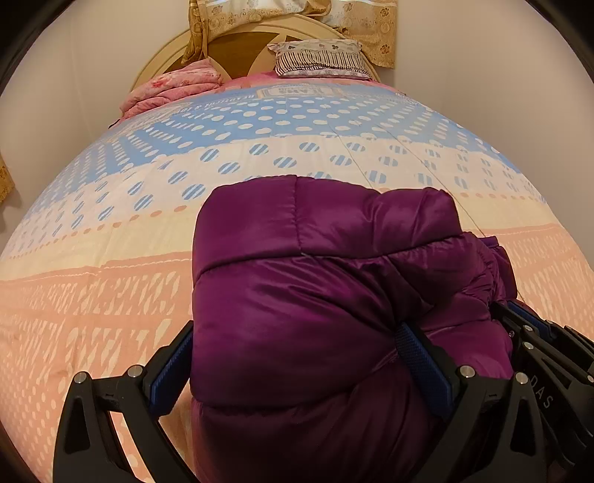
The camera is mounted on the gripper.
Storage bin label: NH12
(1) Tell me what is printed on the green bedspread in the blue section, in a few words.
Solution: Not green; blue section has white dots.
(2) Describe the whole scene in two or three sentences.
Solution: A gripper with black jaws and dark blue pads is holding a puffy purple quilted item above a bed. The bed has a patterned spread in blue, cream and peach, with a pillow and a folded pink cloth near the curved headboard. Plain pale walls and patterned gold fabric are visible in the background.
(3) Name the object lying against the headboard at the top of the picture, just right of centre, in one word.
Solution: Pillow
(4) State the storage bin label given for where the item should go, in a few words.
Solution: Bin NH12
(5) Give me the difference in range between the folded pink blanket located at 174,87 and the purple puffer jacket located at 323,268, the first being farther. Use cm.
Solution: 72.6
